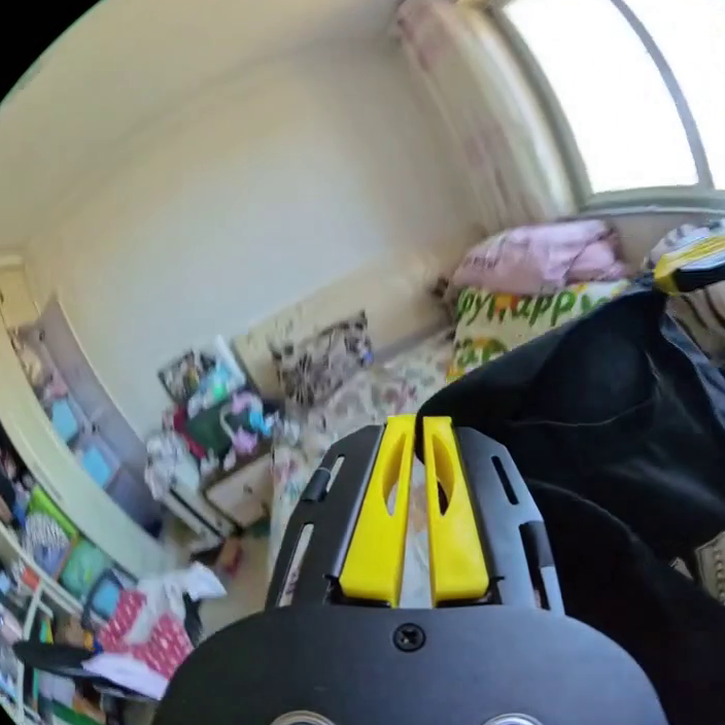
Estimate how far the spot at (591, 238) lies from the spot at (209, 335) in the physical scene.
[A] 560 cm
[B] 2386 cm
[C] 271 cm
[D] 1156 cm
C
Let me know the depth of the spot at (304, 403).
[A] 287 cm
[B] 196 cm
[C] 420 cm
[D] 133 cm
B
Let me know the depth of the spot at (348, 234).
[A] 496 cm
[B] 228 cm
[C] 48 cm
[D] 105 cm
B
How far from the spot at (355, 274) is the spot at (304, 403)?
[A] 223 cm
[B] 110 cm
B
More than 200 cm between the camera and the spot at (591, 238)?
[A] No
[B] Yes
A
